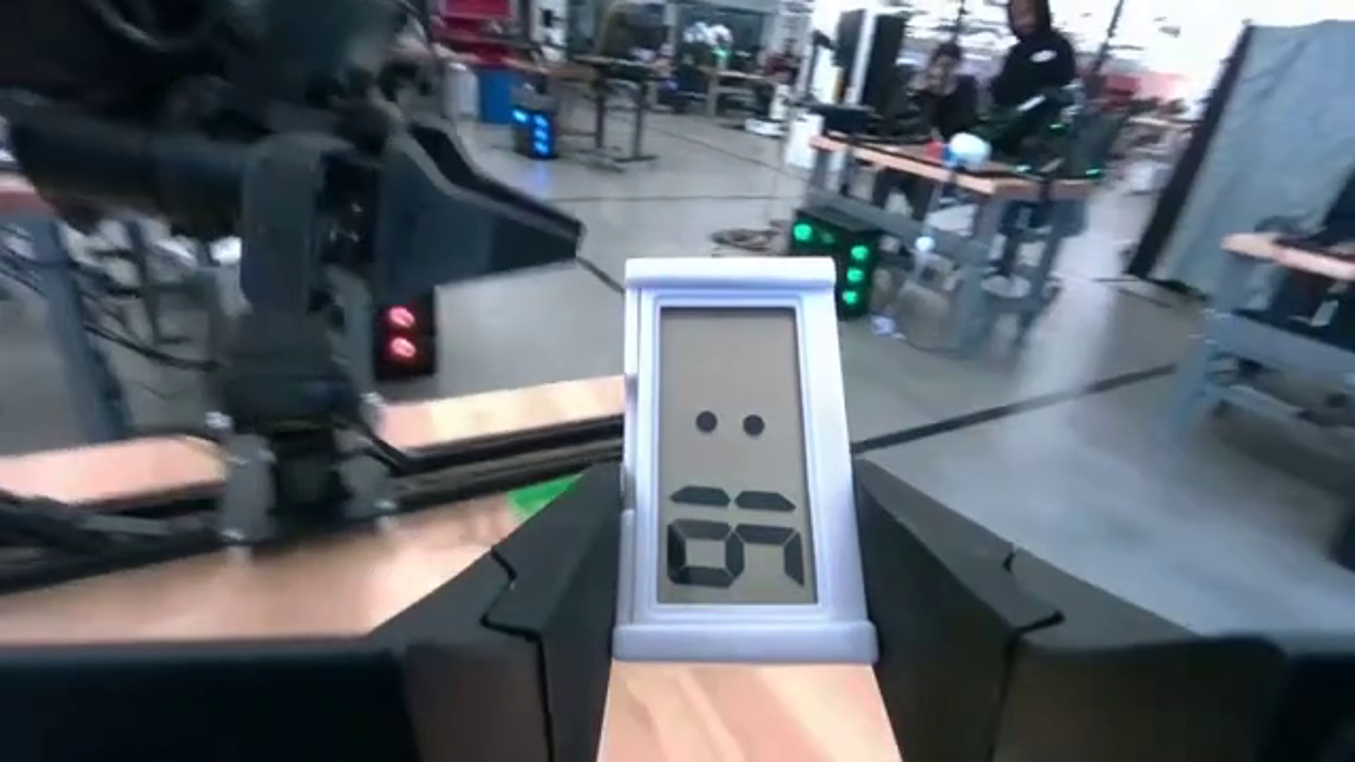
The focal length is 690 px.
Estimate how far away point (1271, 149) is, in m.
3.867
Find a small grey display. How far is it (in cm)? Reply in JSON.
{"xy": [735, 532], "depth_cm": 9.7}
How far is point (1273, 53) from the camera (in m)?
3.837
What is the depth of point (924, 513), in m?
0.085
